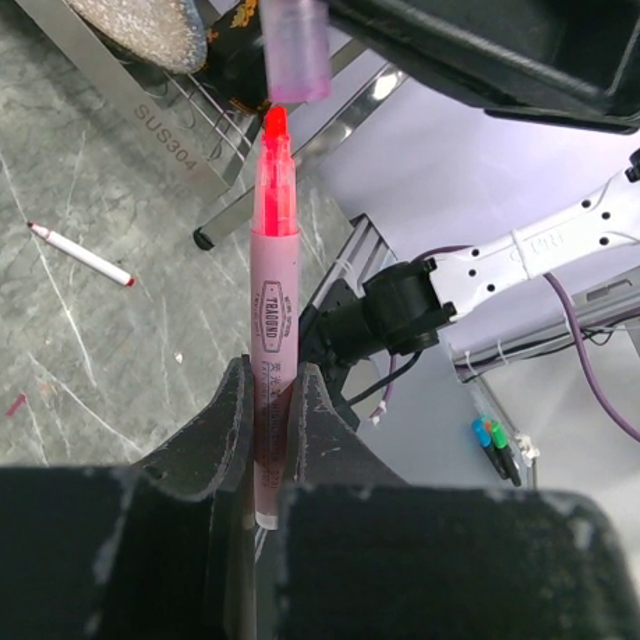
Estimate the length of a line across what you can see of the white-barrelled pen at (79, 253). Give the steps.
Real span ≈ 8.4 cm
Edge pixels: (28, 224), (133, 283)
Apparent span = √((133 − 28)² + (283 − 224)²) = 120 px
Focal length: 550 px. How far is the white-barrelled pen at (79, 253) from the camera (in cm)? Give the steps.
Distance from the camera = focal length × real span ÷ apparent span = 550 × 8.4 ÷ 120 = 38.5 cm
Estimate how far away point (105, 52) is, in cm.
41.2
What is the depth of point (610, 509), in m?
1.092
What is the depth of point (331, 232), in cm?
74.6
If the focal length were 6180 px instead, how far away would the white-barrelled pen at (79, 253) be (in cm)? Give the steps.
Distance from the camera = focal length × real span ÷ apparent span = 6180 × 8.4 ÷ 120 = 432.6 cm
